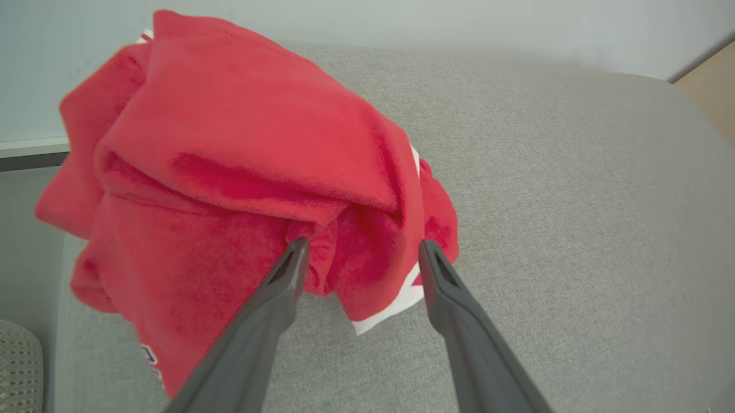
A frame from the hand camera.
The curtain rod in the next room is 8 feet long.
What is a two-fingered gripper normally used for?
It is used to grasp, hold and move objects.

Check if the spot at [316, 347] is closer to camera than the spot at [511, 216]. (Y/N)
Y

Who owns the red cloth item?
I can't tell who owns it from a photo.

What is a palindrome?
A palindrome is a word or phrase that reads the same forwards and backwards.

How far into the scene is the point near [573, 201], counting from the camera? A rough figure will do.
Somewhere near 25 cm.

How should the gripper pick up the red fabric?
Pinch a raised fold gently

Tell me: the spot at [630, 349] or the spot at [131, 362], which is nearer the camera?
That's the spot at [131, 362].

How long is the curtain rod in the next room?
8 feet

